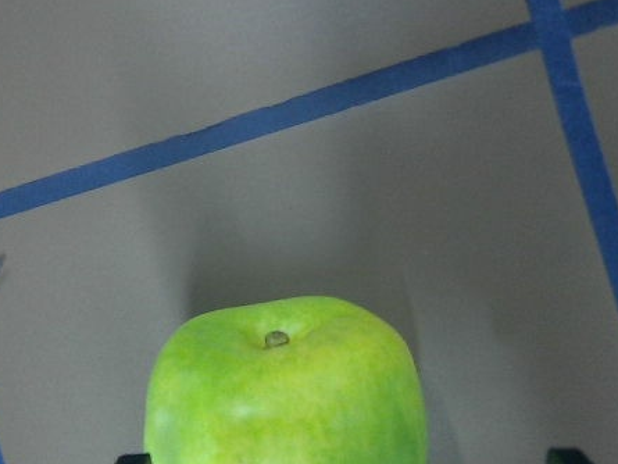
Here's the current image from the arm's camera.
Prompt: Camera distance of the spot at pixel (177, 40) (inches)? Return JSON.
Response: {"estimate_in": 9.0}

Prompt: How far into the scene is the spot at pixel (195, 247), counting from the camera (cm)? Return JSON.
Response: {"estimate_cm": 23.0}

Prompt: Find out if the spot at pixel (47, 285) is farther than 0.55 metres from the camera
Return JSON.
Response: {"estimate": false}

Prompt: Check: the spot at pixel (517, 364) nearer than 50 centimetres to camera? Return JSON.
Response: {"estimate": true}

